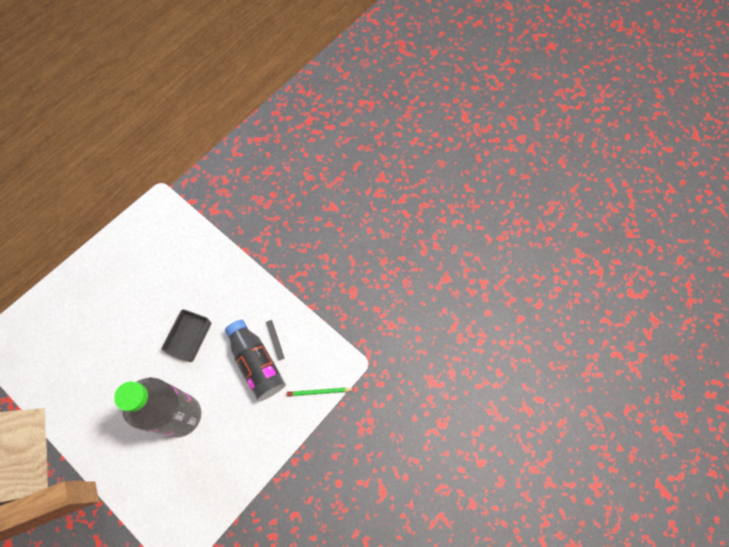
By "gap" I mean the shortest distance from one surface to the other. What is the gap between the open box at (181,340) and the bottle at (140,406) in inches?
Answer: about 1.7 inches
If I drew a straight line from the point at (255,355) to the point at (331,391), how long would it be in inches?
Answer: about 4.5 inches
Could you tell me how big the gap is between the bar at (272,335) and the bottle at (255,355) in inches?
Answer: about 0.4 inches
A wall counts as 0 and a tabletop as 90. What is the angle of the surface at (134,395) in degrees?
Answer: about 90°
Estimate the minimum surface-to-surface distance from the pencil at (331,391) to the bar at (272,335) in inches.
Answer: about 1.8 inches
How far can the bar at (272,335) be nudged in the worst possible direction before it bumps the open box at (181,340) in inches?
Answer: about 3.1 inches
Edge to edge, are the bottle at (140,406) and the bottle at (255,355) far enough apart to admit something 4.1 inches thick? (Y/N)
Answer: N
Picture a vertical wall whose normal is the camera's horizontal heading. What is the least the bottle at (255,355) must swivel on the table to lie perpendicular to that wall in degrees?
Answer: about 36°
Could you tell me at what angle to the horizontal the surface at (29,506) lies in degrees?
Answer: about 0°
